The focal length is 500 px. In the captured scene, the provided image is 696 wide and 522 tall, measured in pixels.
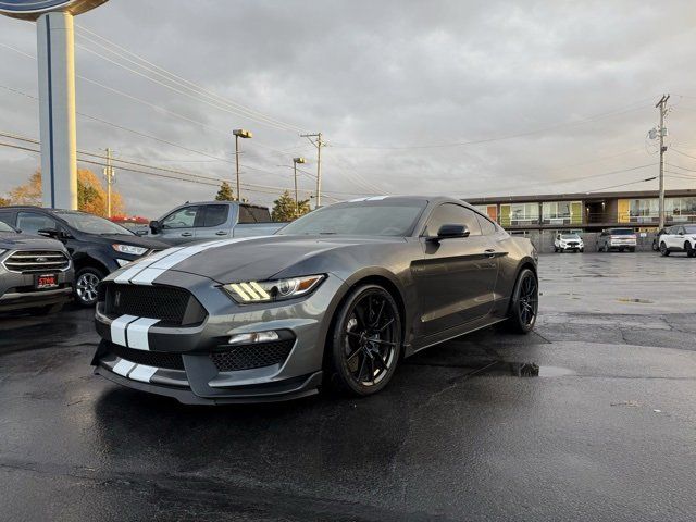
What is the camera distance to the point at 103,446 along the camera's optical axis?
110 inches

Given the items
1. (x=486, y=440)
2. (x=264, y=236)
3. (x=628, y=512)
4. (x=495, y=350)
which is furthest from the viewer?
(x=495, y=350)

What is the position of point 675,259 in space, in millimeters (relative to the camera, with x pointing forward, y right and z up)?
(23438, 15437, 77)

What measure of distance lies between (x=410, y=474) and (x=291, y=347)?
39.4 inches

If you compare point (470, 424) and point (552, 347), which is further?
point (552, 347)

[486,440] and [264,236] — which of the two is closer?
[486,440]

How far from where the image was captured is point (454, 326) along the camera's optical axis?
4371 millimetres

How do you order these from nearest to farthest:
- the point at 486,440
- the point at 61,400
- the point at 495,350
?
the point at 486,440
the point at 61,400
the point at 495,350

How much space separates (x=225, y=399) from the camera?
2904mm

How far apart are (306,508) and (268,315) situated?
1144mm

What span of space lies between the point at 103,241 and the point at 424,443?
6.90 metres

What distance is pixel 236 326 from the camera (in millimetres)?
2928

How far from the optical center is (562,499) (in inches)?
87.7

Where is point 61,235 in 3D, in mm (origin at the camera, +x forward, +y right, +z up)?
(8141, -4686, 418)

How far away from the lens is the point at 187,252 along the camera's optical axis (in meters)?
3.61

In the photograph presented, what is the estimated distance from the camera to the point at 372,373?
11.8 ft

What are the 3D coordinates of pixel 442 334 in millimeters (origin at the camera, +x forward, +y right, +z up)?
(4227, 799, -623)

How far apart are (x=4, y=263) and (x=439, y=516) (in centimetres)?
628

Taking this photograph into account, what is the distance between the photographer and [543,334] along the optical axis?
5809 millimetres

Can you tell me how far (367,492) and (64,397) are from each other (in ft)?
8.26

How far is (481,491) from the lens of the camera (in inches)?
90.9

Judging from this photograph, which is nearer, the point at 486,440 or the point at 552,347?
the point at 486,440

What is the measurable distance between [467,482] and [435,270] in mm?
2006
